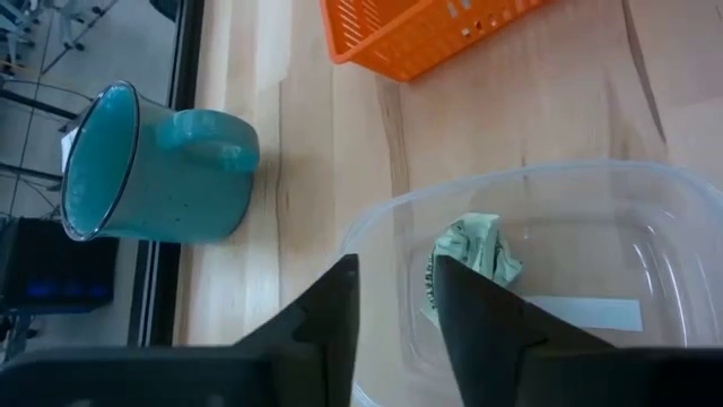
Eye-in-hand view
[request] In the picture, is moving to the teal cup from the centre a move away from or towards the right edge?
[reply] away from
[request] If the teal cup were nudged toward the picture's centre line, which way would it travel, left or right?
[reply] right
